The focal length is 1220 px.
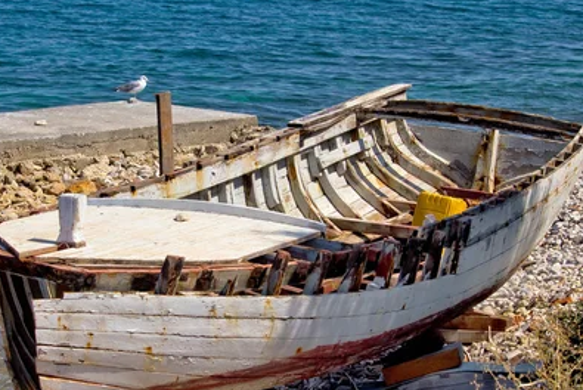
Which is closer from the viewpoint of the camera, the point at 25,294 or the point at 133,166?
the point at 25,294

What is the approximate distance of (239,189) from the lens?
37.4 ft

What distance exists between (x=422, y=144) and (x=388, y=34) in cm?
2409

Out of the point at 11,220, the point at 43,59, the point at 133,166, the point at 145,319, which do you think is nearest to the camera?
the point at 145,319

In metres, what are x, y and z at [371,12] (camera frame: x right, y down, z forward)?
(2.78, -6.36, 42.81)

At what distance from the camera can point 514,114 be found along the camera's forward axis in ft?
44.9

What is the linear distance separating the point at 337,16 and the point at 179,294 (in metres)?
34.6

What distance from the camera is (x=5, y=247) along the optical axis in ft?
26.3

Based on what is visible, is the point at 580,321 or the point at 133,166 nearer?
the point at 580,321

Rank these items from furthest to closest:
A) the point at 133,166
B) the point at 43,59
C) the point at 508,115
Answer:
the point at 43,59, the point at 133,166, the point at 508,115

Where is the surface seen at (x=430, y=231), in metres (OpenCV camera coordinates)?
(1.02, 0.27, 9.06)

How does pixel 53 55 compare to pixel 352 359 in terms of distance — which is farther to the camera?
pixel 53 55

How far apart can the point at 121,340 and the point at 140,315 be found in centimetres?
19

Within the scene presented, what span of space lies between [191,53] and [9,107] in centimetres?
852

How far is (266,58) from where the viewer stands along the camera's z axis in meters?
33.6

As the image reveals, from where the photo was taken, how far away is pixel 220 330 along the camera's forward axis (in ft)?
25.1

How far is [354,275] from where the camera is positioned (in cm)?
840

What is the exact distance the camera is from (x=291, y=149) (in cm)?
1217

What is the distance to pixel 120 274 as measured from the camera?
744 cm

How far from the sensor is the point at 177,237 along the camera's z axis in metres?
8.53

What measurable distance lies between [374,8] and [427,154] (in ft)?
99.2

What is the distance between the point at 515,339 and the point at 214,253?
3205 mm

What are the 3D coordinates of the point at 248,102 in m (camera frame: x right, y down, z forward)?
(-0.97, -2.09, 27.61)
